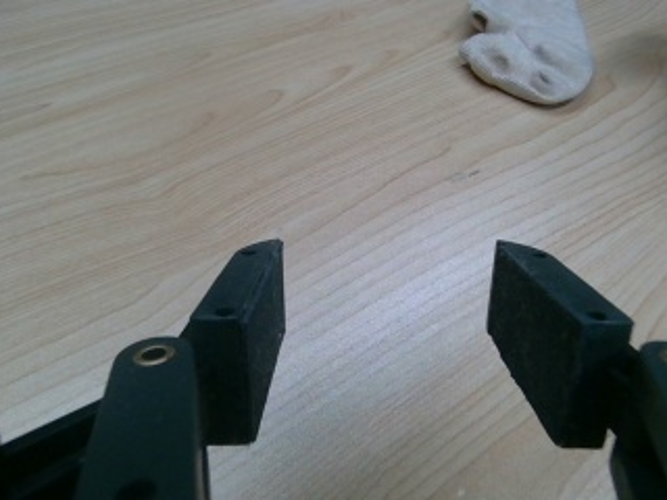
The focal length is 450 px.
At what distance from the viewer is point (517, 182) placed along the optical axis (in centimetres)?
22.0

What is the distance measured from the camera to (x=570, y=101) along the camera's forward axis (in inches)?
10.30

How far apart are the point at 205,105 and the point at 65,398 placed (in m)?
0.169

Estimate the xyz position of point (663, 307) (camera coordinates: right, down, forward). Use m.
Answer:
(0.132, 0.023, 0.176)

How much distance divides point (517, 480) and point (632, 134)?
0.202 meters

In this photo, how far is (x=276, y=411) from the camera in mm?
152

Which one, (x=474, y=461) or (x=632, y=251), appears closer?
(x=474, y=461)

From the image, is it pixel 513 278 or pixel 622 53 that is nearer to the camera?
pixel 513 278

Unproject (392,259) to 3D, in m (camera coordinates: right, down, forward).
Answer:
(0.025, 0.004, 0.191)

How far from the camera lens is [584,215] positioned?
0.678ft

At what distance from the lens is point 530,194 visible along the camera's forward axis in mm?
215

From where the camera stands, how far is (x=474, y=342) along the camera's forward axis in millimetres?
167

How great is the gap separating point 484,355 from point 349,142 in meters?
0.129

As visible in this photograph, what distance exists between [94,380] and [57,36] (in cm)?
25.9

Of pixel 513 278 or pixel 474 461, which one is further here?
pixel 474 461

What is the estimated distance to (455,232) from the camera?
20.0cm

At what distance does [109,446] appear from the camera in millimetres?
52
